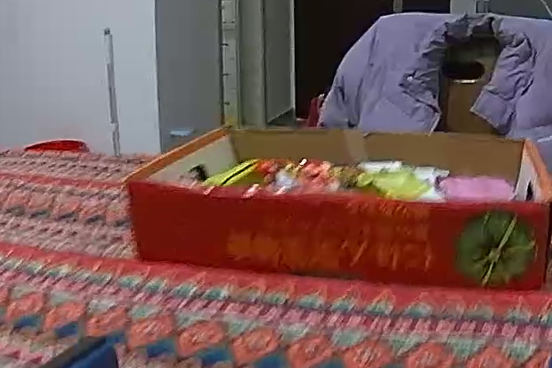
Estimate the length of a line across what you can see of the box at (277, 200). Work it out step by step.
Physical span: about 32.0 cm
Opposite edges: (128, 192), (551, 215)
Span in the image = sqrt((551 - 128)^2 + (215 - 192)^2) = 424 px
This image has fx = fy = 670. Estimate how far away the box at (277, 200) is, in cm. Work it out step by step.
Distance from the camera = focal length * physical span / span in the image = 670 * 32.0 / 424 = 50.6 cm
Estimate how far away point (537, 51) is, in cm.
130.0
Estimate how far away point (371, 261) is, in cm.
48.1
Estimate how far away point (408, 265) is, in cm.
47.7
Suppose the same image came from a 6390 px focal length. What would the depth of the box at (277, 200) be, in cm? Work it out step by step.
Distance from the camera = focal length * physical span / span in the image = 6390 * 32.0 / 424 = 482.3 cm
